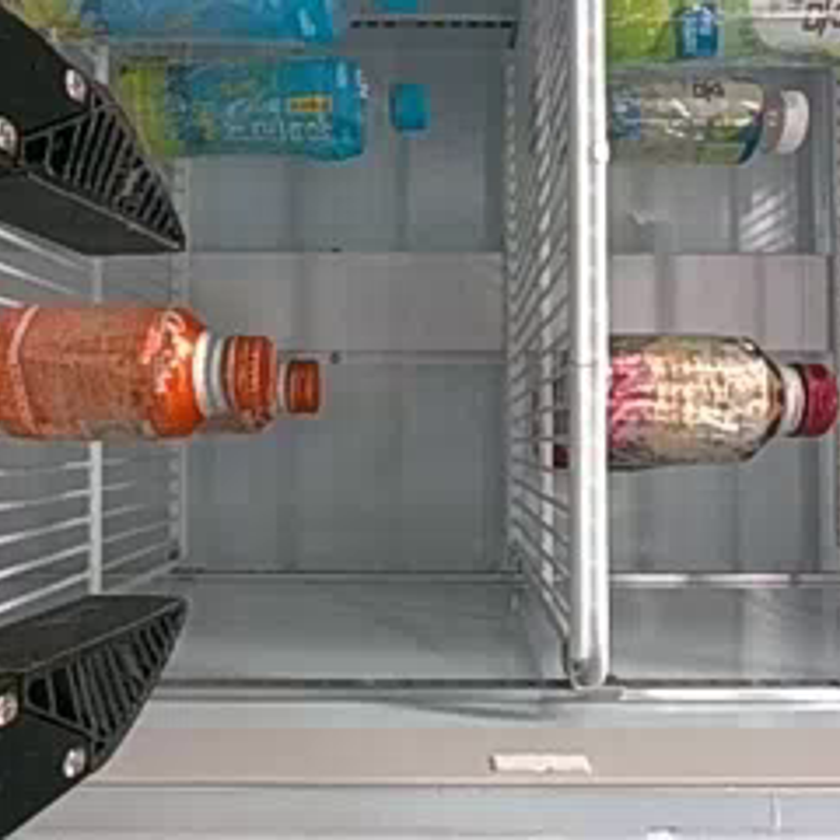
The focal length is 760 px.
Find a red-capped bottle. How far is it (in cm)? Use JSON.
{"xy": [694, 400], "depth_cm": 36.4}
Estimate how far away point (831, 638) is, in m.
0.447
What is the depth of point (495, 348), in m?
0.653
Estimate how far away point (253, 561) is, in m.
0.661
